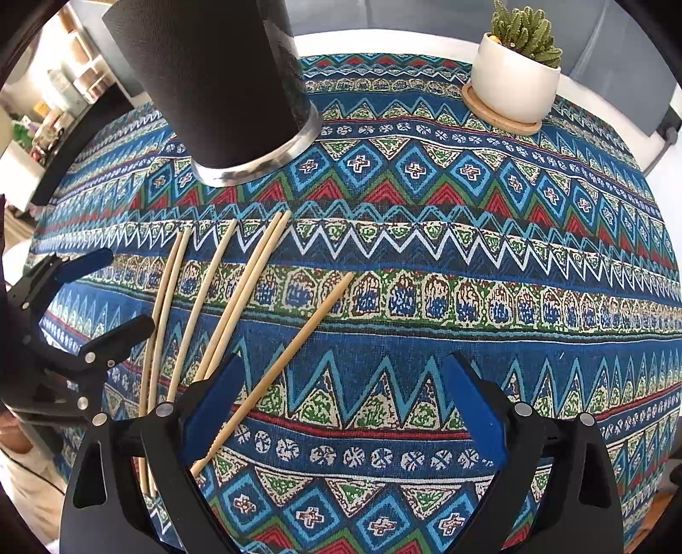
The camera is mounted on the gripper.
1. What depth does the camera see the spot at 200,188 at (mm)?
That's 176 millimeters.
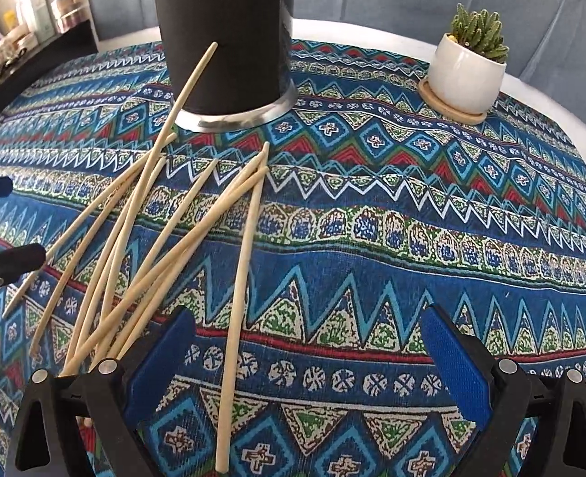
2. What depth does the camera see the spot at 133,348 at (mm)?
That's 75 millimeters.
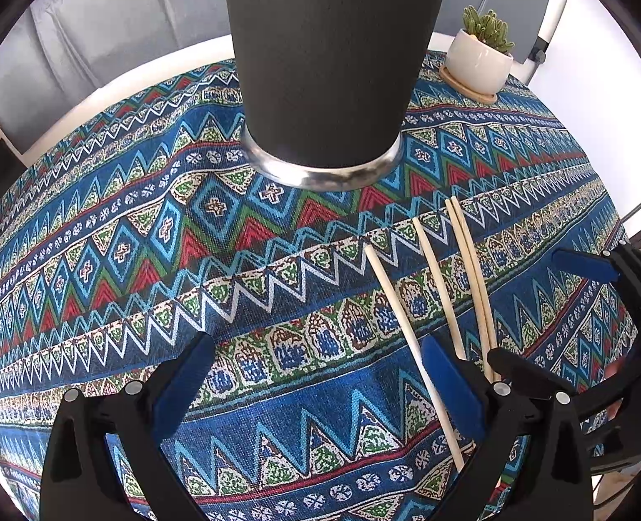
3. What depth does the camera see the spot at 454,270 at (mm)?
That's 136 millimeters.
